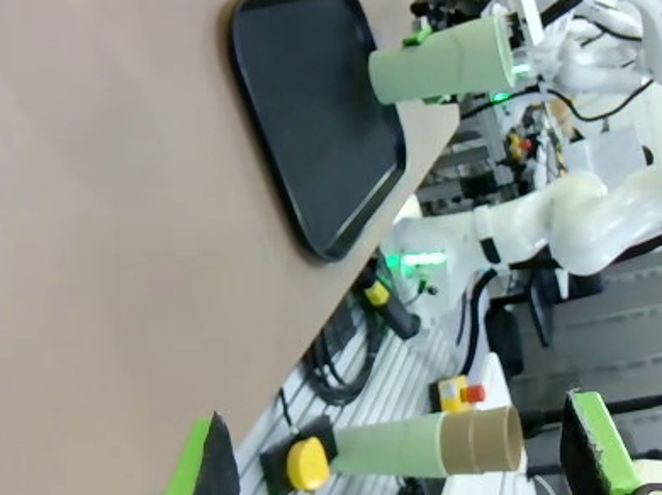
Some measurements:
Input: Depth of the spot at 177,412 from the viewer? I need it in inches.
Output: Its depth is about 15.3 inches.
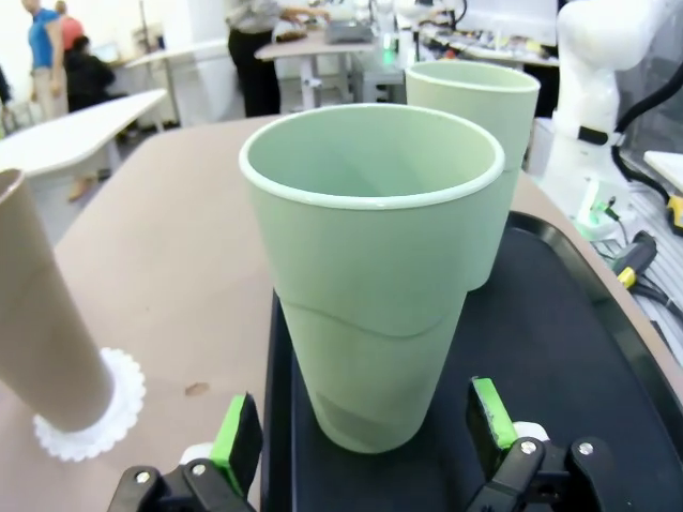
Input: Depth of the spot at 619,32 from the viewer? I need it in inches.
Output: Its depth is about 15.0 inches.
